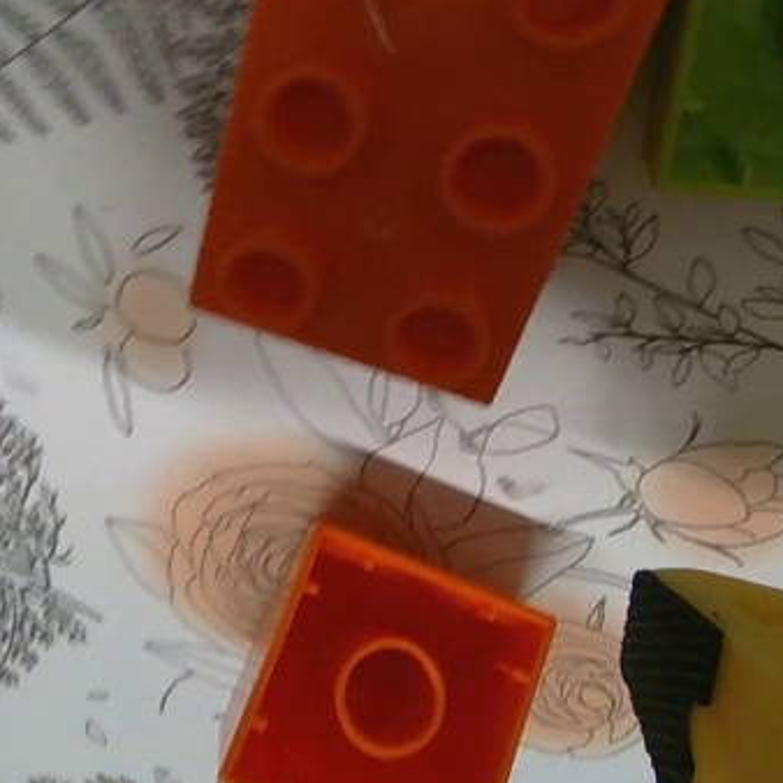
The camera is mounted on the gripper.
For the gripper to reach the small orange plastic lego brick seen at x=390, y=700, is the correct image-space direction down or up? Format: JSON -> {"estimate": "down"}
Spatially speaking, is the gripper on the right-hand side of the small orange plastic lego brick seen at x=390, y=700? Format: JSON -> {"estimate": false}
